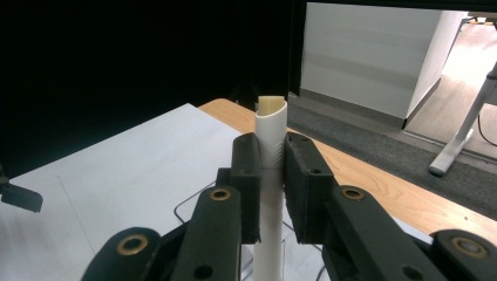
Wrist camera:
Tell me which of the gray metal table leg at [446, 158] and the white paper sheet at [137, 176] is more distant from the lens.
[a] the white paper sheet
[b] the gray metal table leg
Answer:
[b]
